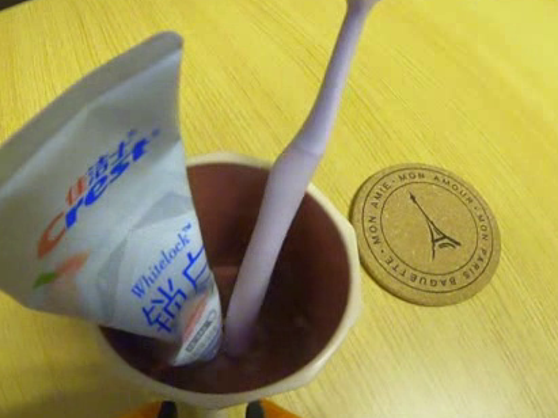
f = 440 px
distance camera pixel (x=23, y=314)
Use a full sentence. The distance between the camera and pixel (x=23, y=314) comes out to 0.178 m.
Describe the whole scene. A cup holding a Crest toothpaste tube and a pale purple toothbrush stands on a light woodgrain surface. To its right lies a round, cork-like coaster printed with an Eiffel Tower and a ring of words. The tips of the gripper show at the bottom edge.
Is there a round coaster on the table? Yes, a round coaster is lying on the table.
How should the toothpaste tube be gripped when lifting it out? Gently, by its flat upper end.
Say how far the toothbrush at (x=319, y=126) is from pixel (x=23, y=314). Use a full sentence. distance from the toothbrush at (x=319, y=126) to pixel (x=23, y=314) is roughly 0.168 m
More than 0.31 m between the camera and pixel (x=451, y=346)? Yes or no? No
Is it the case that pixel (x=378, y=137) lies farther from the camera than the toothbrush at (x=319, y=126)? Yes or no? Yes
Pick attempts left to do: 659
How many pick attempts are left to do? There are 659 pick attempts left to do.
